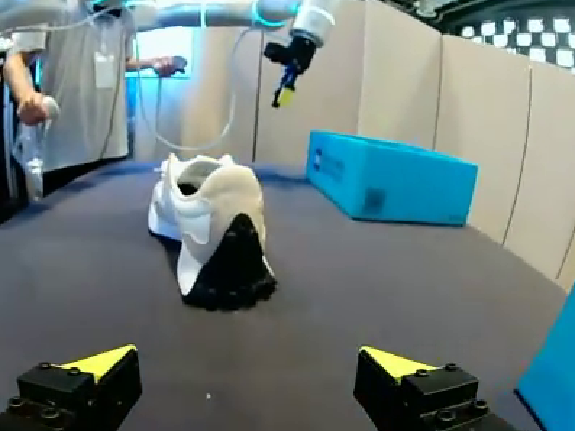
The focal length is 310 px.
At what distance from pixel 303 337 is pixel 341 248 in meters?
0.203

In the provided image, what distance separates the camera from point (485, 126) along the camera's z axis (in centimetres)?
195.8

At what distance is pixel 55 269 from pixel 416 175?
23.55 inches

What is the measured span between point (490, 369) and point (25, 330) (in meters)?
0.409

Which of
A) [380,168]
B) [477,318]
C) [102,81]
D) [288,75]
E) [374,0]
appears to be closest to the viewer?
[477,318]

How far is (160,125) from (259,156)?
2.559ft

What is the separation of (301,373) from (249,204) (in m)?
0.142

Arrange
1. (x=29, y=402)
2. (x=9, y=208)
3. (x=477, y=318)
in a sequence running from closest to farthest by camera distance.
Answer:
(x=29, y=402) < (x=477, y=318) < (x=9, y=208)

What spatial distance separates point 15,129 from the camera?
1.830 meters

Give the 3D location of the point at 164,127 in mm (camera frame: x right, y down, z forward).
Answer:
(-880, -659, 2042)

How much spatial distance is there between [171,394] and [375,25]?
2.203 m

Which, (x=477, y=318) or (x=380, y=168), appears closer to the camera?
(x=477, y=318)

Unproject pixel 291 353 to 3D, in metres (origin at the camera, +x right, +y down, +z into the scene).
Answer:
(0.005, 0.105, 0.215)

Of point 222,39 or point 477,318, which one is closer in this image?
point 477,318

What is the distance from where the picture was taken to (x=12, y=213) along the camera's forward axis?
73.11 inches

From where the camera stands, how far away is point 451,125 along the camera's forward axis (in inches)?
84.53

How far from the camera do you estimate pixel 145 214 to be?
46.6cm

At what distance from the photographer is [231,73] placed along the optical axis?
1.911 m

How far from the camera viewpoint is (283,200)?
2.062 feet

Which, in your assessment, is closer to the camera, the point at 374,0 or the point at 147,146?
the point at 374,0

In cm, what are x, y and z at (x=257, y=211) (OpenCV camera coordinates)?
(-2.6, -0.3, 26.5)

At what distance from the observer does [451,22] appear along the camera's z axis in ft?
12.054

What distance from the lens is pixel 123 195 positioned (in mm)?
558
